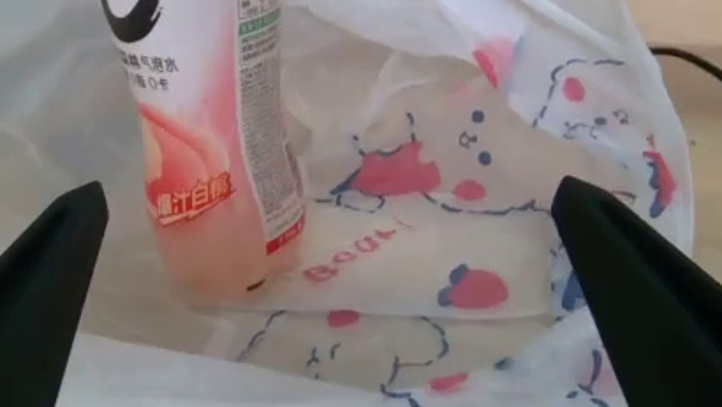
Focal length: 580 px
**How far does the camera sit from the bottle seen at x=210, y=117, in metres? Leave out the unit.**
0.195

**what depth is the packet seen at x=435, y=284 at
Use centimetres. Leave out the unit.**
24.7

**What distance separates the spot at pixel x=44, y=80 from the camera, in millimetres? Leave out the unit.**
227

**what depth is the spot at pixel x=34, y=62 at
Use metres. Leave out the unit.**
0.214

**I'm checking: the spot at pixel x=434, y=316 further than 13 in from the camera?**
no

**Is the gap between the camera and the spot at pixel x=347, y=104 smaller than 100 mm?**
no

